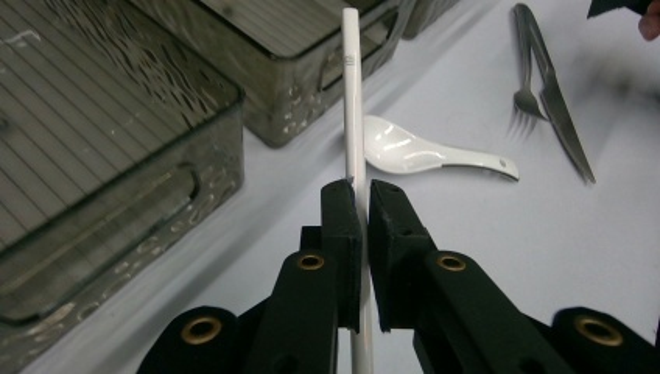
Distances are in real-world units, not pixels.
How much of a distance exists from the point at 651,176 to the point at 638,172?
0.036 ft

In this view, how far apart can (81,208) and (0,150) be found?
5.40 inches

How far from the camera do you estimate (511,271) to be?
0.717 feet

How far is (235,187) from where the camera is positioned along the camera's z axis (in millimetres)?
206

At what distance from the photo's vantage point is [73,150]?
204 millimetres

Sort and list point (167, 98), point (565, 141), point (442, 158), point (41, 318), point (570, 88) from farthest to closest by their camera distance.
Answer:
1. point (570, 88)
2. point (565, 141)
3. point (442, 158)
4. point (167, 98)
5. point (41, 318)

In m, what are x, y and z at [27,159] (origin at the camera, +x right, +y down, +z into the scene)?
(-0.177, -0.016, 0.196)

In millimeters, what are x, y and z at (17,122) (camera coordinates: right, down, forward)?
(-192, -40, 206)

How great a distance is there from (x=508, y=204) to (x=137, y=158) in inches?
9.93

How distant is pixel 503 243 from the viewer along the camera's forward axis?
22.8 centimetres

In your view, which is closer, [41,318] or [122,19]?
[41,318]

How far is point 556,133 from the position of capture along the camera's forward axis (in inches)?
11.35

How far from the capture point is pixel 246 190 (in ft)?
0.702

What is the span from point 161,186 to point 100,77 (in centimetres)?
14.4

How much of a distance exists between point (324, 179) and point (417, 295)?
158mm

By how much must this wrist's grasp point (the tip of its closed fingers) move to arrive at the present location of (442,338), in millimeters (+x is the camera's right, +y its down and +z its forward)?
(11, 21, -51)

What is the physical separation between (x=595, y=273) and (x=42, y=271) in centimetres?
30.6

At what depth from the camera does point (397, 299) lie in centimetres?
7.6

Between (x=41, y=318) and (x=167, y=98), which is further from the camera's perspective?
(x=167, y=98)

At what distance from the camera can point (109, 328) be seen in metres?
0.165

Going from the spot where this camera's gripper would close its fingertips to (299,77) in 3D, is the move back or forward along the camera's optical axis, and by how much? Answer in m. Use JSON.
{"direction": "forward", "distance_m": 0.071}

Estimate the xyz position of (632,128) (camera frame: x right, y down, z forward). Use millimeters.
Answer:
(279, -54, 309)

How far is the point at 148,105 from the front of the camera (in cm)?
22.6

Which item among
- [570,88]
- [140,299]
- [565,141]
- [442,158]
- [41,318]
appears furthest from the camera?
[570,88]

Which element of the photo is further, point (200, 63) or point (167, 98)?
point (167, 98)

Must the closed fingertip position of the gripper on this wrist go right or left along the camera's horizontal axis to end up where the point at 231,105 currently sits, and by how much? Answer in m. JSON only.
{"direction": "left", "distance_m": 0.053}

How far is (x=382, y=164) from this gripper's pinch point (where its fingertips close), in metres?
0.117
